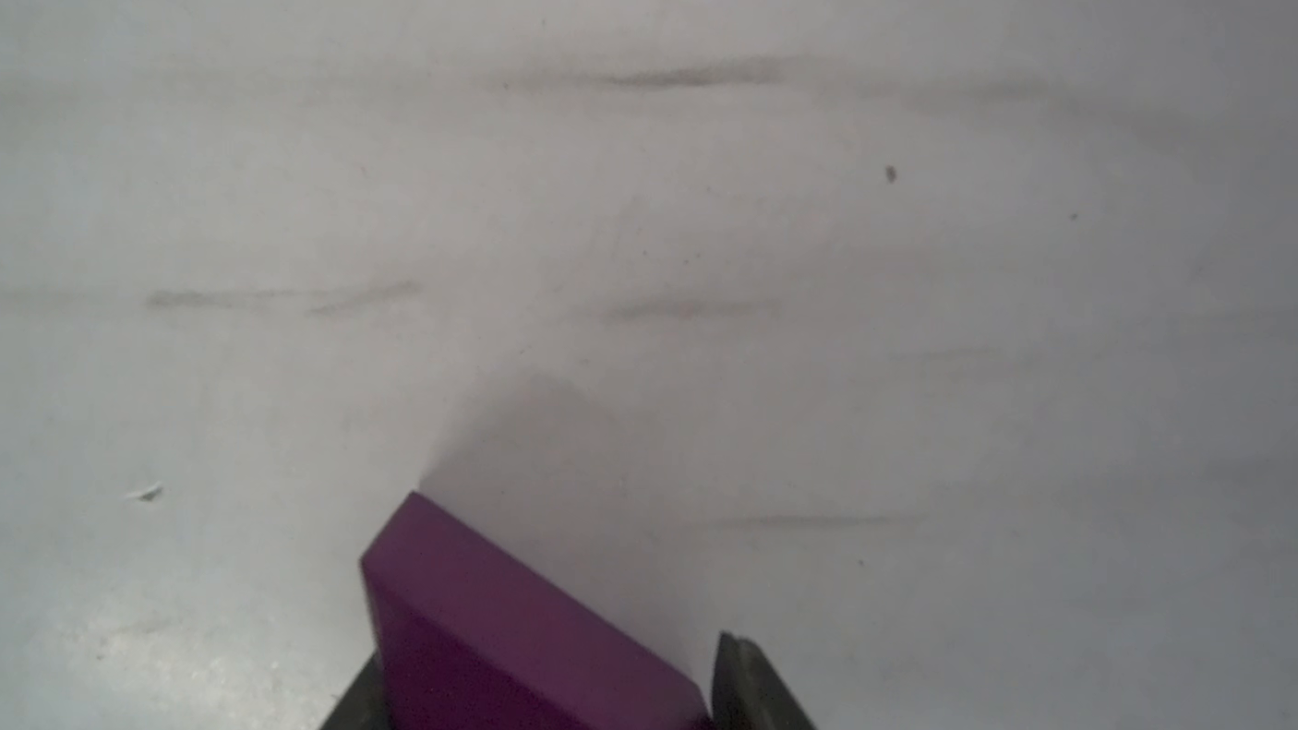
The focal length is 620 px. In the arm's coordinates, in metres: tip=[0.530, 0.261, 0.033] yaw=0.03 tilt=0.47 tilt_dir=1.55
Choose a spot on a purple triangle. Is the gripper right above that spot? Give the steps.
Purple triangle: pixel (518, 722)
Where the gripper would land: (579, 679)
Gap right in the image ≈ -0.008 m
Gap up in the image ≈ 0.005 m (as if seen from straight overhead; perspective puts the point's pixel below the landing spot)
Image right, in the arm's axes = (cos(yaw), sin(yaw)) = (cos(0.03), sin(0.03)) = (1.000, 0.030)
Image up, in the arm's axes = (-sin(yaw), cos(yaw)) = (-0.030, 1.000)
Move = gap right × image right + gap up × image up = -0.008 × (1.000, 0.030) + 0.005 × (-0.030, 1.000) = (-0.008, 0.005) m
Goal = tip + move = (0.530, 0.261) + (-0.008, 0.005) = (0.522, 0.266) m
Distance to move = √((-0.008)² + 0.005²) = 0.009 m
Lined up (within 0.02 m)? 0.009 < 0.02, so yes
